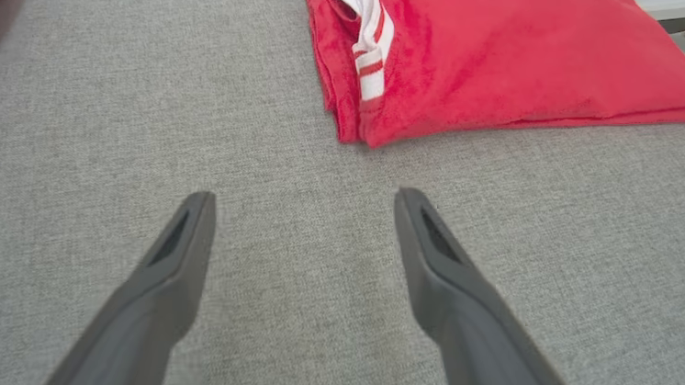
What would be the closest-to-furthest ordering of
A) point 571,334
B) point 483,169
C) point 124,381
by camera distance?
point 124,381, point 571,334, point 483,169

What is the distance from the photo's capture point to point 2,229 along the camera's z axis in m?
0.17

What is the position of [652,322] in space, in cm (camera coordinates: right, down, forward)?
(11.8, 4.9, 17.3)

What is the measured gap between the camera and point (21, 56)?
0.719 ft

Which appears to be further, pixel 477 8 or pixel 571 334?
pixel 477 8

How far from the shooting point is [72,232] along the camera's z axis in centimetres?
16.8

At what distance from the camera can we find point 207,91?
21.5 cm

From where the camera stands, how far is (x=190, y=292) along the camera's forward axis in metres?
0.09

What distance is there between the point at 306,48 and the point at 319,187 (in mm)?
92

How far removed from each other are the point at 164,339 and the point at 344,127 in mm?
138

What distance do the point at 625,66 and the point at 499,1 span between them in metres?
0.07

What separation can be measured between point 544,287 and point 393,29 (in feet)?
0.42

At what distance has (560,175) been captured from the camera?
0.21m

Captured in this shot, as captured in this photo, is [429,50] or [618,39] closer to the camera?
[429,50]

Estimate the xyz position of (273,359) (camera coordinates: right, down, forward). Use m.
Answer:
(-0.024, 0.058, 0.153)

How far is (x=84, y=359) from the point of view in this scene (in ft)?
0.21

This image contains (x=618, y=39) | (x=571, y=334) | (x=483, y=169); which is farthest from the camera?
(x=618, y=39)

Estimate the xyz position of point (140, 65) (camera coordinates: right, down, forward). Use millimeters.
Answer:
(-103, -65, 221)

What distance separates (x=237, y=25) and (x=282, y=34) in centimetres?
2.7

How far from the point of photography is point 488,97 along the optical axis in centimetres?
20.3

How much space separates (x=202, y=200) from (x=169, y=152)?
102mm

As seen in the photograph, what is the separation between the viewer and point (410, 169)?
20.1cm

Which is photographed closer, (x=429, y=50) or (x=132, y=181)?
(x=132, y=181)
